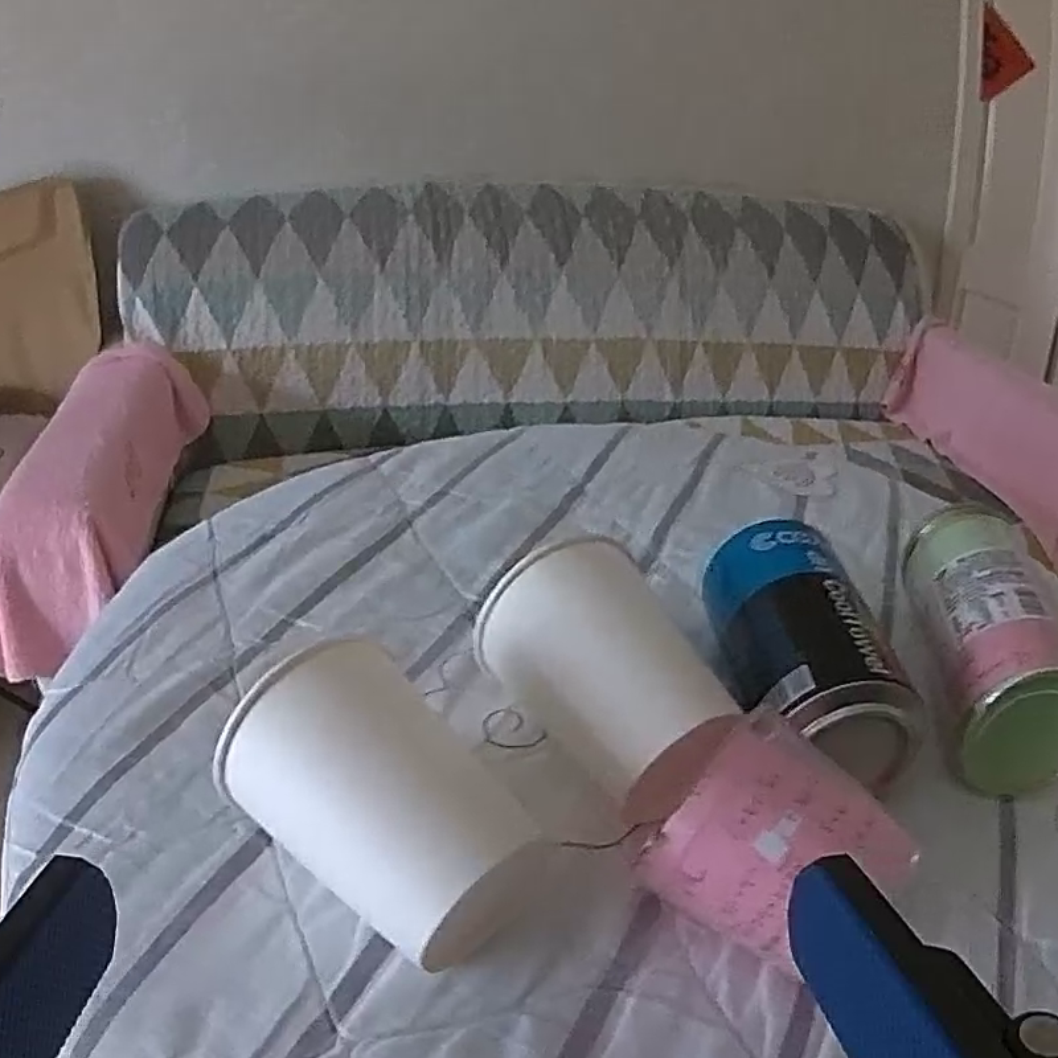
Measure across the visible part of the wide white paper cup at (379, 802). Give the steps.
Real span ~ 5.7 cm
Edges: (310, 872), (450, 732)
Span in the image = sqrt((450 - 310)**2 + (872 - 732)**2) = 198 px
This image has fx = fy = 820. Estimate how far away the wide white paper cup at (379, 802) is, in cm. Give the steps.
Depth = focal length * real span / span in the image = 820 * 5.7 / 198 = 23.6 cm
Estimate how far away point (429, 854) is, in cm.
20.5
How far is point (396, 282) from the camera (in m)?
1.28
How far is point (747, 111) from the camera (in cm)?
133.1
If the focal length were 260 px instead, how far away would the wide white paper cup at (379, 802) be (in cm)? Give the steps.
Depth = focal length * real span / span in the image = 260 * 5.7 / 198 = 7.5 cm
